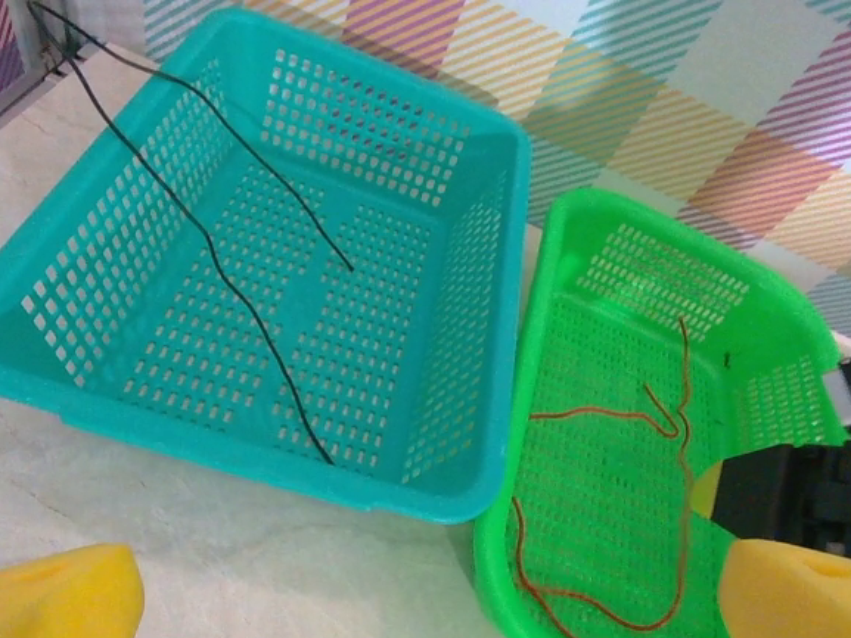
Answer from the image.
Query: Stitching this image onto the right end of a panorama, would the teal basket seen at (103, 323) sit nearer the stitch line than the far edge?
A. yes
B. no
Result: A.
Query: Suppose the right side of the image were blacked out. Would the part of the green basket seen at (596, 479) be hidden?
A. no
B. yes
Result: B.
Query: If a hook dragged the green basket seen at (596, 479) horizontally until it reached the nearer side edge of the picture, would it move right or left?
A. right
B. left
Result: A.
